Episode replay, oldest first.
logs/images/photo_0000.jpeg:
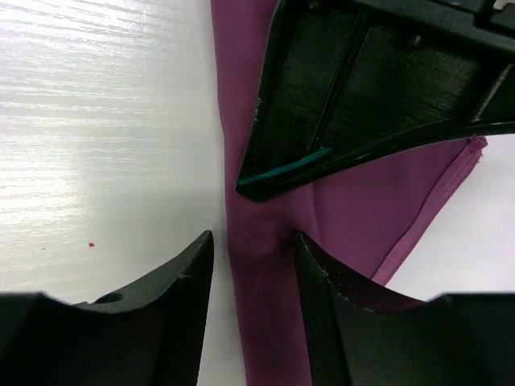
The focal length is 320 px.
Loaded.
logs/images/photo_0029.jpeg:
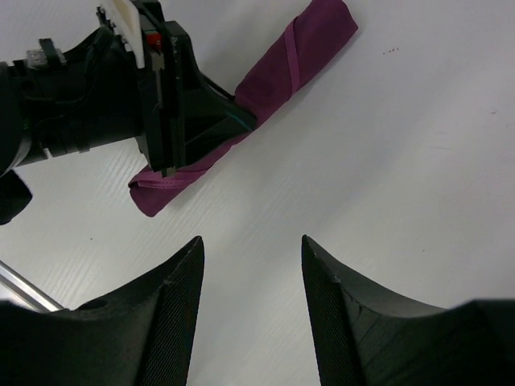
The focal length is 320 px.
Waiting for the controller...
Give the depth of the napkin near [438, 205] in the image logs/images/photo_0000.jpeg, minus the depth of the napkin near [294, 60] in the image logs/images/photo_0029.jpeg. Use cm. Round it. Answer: -7 cm
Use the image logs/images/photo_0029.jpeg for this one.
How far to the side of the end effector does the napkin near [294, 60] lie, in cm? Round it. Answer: Right 4 cm
